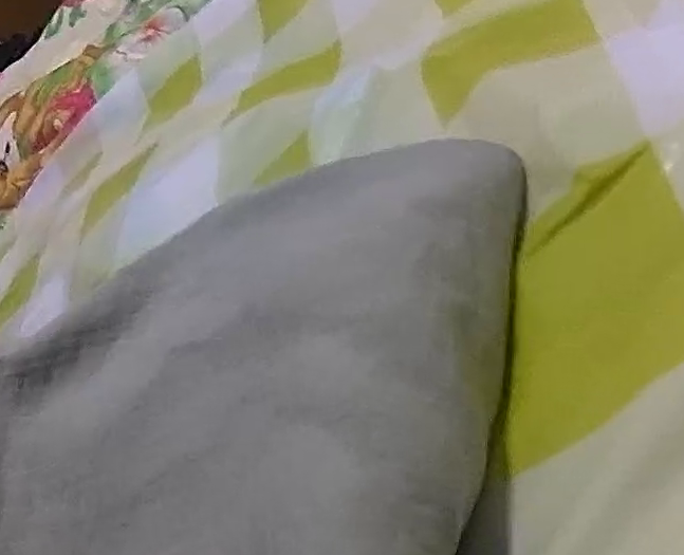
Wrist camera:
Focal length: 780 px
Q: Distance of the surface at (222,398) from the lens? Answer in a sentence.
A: Looking through the camera, the surface at (222,398) is about 15.3 cm away.
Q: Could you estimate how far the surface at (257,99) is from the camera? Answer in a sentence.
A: The surface at (257,99) appears at a camera distance of 36.7 cm.
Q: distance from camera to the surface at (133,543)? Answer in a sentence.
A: The camera depth at the surface at (133,543) is 14.9 cm.
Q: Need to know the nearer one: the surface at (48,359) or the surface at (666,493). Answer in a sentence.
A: Of the surface at (48,359) and the surface at (666,493), nearest the camera position is the surface at (666,493).
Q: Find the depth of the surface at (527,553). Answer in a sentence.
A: The distance from the camera to the surface at (527,553) is 12.3 cm.
